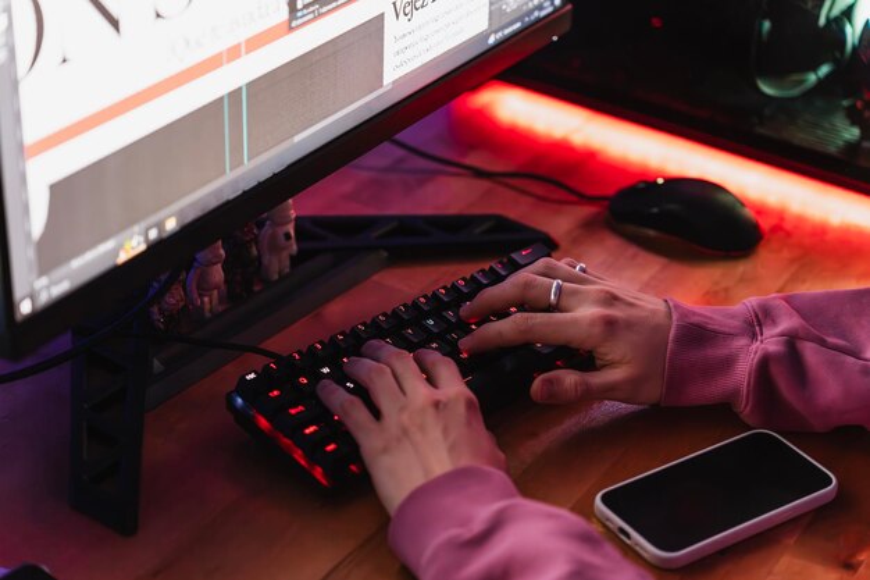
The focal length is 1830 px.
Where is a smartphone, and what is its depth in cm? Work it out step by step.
Location: (715, 497)
Edge pixels: (606, 525), (826, 469)
Apparent size = √((826 − 606)² + (525 − 469)²) = 227 px
Real size ≈ 14.4 cm
Distance = focal length × real size / apparent size = 1830 × 14.4 / 227 = 116.1 cm
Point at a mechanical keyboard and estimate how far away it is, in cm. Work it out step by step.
Location: (407, 330)
Edge pixels: (243, 427), (549, 252)
Apparent size = √((549 − 243)² + (427 − 252)²) = 353 px
Real size ≈ 23.5 cm
Distance = focal length × real size / apparent size = 1830 × 23.5 / 353 = 121.8 cm
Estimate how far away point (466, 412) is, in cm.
117.3
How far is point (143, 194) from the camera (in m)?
1.10
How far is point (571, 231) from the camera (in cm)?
147.2
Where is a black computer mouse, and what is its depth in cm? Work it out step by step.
Location: (687, 214)
Edge pixels: (610, 199), (760, 230)
Apparent size = √((760 − 610)² + (230 − 199)²) = 153 px
Real size ≈ 12.3 cm
Distance = focal length × real size / apparent size = 1830 × 12.3 / 153 = 147.1 cm
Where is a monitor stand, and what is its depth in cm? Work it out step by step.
Location: (253, 319)
Edge pixels: (70, 461), (491, 214)
Apparent size = √((491 − 70)² + (461 − 214)²) = 488 px
Real size ≈ 33.8 cm
Distance = focal length × real size / apparent size = 1830 × 33.8 / 488 = 126.7 cm
